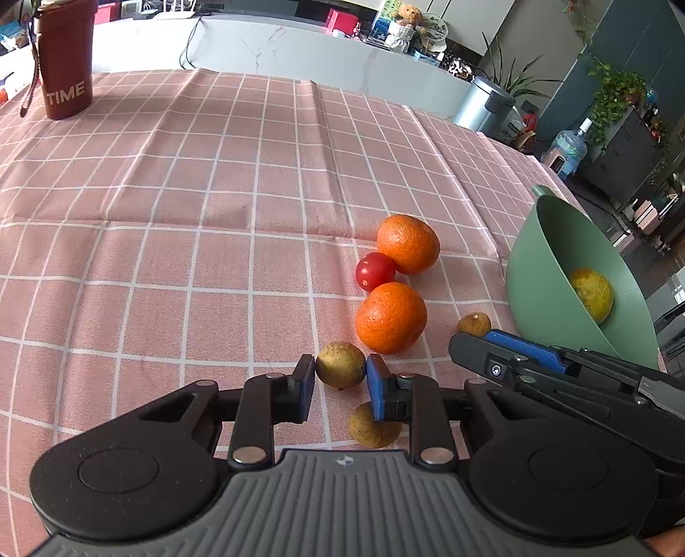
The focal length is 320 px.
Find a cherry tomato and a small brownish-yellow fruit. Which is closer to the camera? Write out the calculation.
Cherry tomato: at (374, 269), depth ≈ 20.8 cm
Small brownish-yellow fruit: at (372, 434), depth ≈ 14.6 cm
Compare the depths: 14.6 < 20.8
Closer: small brownish-yellow fruit
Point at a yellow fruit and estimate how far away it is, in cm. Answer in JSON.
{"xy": [593, 288], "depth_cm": 24.7}
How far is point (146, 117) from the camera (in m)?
0.265
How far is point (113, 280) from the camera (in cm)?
16.3
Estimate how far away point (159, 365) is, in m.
0.148
